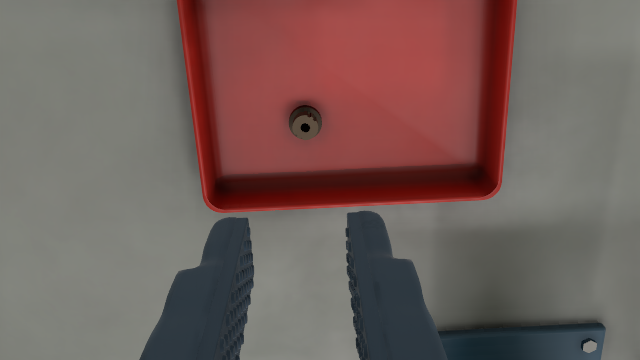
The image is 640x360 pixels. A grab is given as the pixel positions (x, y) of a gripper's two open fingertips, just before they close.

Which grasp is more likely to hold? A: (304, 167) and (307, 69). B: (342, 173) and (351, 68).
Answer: A

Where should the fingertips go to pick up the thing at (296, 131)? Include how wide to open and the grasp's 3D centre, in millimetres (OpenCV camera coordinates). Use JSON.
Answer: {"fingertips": [[269, 118], [340, 121]], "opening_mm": 39, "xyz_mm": [-8, -33, 295]}

